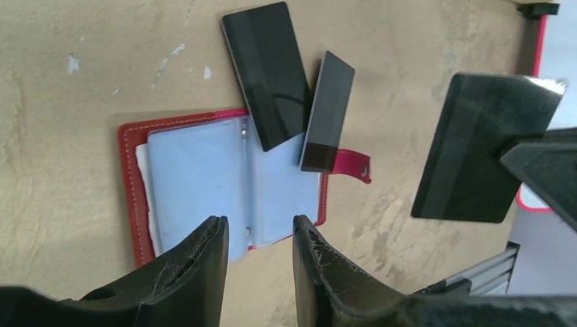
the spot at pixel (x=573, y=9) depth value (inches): 17.3
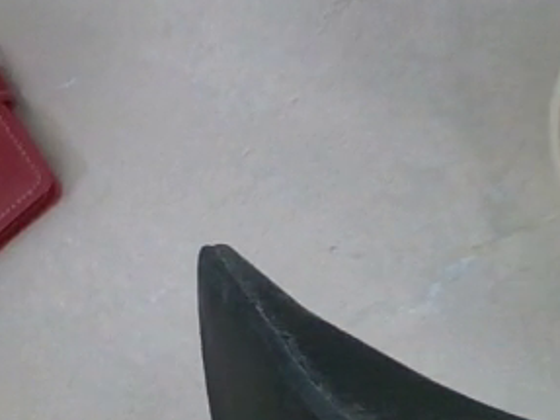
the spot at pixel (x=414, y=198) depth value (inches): 11.3
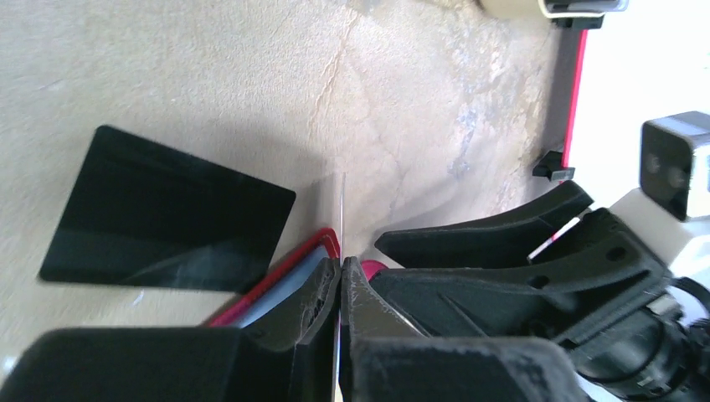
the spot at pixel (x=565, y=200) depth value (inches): 7.9
